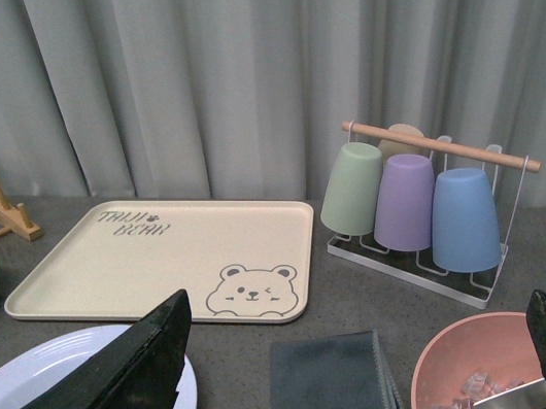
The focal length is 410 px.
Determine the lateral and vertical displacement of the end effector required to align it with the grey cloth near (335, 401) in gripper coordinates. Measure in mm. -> Right 9 mm and down 288 mm
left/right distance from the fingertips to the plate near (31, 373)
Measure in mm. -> Left 294 mm
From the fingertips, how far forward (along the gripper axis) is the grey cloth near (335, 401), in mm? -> 171 mm
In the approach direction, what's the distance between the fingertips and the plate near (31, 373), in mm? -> 192 mm
